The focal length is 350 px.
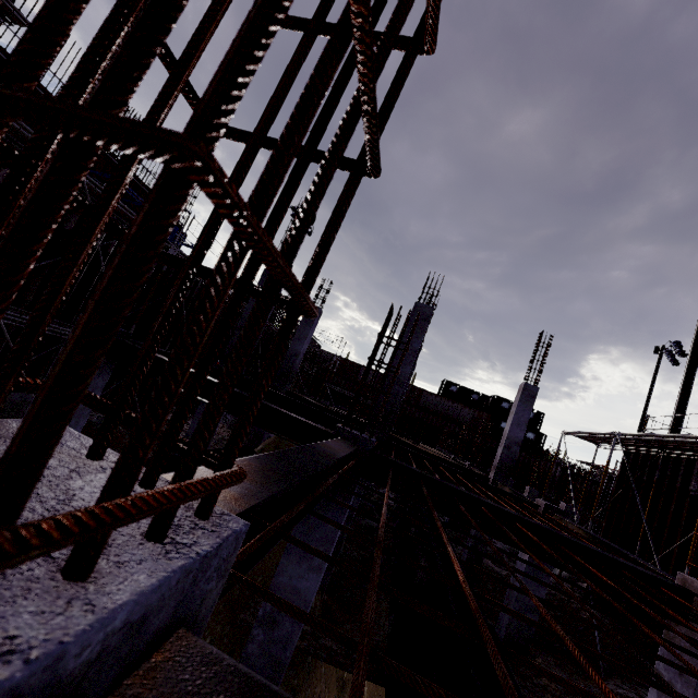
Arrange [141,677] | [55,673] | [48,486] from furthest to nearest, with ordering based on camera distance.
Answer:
[48,486] → [141,677] → [55,673]

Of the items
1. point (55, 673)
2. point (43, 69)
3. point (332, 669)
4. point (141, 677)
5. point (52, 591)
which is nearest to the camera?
point (55, 673)

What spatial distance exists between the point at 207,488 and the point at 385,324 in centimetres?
512

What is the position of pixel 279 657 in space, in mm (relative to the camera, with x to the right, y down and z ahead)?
(-918, 4083, 4625)

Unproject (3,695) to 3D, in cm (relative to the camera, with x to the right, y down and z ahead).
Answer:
(-30, 30, 30)

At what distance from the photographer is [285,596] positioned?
477 centimetres

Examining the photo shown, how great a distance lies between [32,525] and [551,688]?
11.0m

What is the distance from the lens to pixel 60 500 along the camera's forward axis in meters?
0.59

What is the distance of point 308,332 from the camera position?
16156 mm

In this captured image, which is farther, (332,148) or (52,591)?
(332,148)

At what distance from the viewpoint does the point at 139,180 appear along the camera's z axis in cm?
1750

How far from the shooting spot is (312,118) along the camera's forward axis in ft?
1.81

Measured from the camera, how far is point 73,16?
468 millimetres

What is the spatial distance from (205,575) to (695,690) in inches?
253

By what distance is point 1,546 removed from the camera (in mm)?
294

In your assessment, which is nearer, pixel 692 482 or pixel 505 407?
pixel 692 482

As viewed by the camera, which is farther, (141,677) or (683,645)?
(683,645)

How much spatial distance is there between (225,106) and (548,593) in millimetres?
16107

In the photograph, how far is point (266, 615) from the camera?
475cm

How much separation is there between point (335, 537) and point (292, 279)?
5.03 meters

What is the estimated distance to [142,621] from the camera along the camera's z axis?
0.48 meters

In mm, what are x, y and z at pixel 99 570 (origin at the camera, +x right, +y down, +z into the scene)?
(-336, 299, 470)

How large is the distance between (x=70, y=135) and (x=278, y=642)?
19.7 ft
